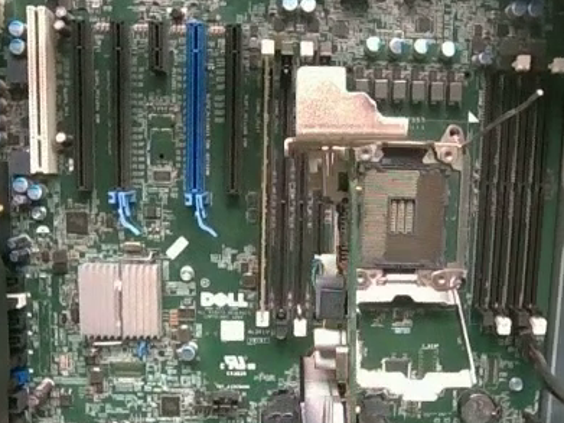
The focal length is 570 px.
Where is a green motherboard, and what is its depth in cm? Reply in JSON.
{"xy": [227, 254], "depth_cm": 32.2}
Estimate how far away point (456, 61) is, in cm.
31.5
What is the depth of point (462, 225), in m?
0.324
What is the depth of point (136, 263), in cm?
31.9
